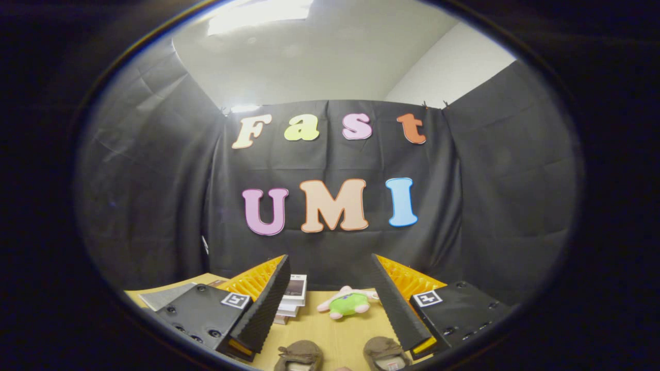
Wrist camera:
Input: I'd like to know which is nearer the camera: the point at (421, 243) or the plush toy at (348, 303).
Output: Going with the plush toy at (348, 303).
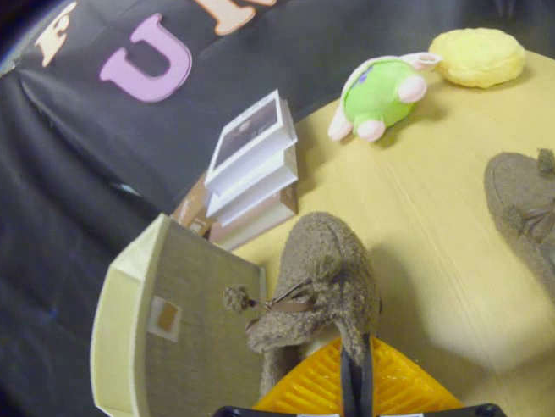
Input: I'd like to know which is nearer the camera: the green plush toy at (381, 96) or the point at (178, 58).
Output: Going with the green plush toy at (381, 96).
